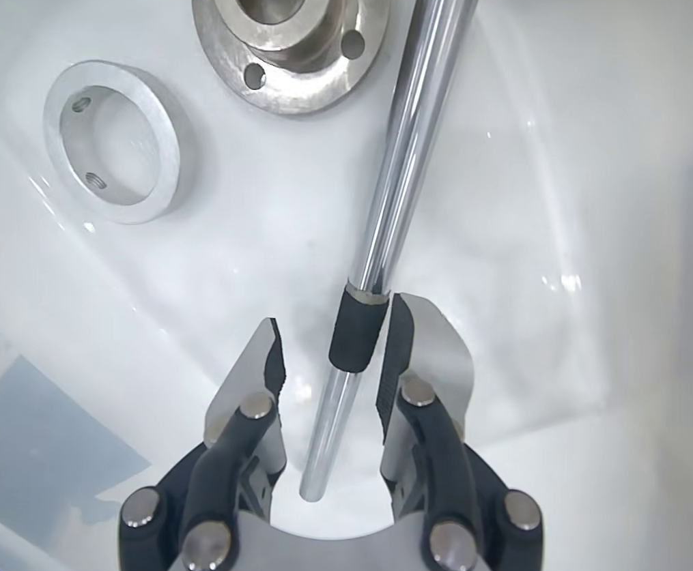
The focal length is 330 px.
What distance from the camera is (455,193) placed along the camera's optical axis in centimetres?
12.1

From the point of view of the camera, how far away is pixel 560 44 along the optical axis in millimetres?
98

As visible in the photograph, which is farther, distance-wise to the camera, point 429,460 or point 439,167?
point 439,167

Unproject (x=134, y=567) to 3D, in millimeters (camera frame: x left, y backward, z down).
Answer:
(41, -56, 54)

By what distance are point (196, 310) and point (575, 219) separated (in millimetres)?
165

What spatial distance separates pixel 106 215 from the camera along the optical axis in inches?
4.94

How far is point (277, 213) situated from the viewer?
132mm

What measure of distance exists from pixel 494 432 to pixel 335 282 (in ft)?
0.384

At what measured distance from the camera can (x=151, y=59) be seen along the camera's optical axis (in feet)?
0.374

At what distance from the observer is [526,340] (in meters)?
0.143

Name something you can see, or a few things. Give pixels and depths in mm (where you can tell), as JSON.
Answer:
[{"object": "clear plastic bin", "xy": [602, 150]}, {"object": "polished steel rod", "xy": [410, 139], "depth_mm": 107}]

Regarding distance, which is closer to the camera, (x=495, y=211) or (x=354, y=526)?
(x=495, y=211)

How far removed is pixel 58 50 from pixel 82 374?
0.163 metres

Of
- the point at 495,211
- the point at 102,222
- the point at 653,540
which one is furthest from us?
the point at 653,540

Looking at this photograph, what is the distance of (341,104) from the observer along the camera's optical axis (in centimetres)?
11.3

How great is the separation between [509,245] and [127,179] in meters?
0.155

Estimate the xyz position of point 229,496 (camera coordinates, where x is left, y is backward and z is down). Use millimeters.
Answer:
(24, -63, 43)

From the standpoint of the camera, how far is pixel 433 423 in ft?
0.255
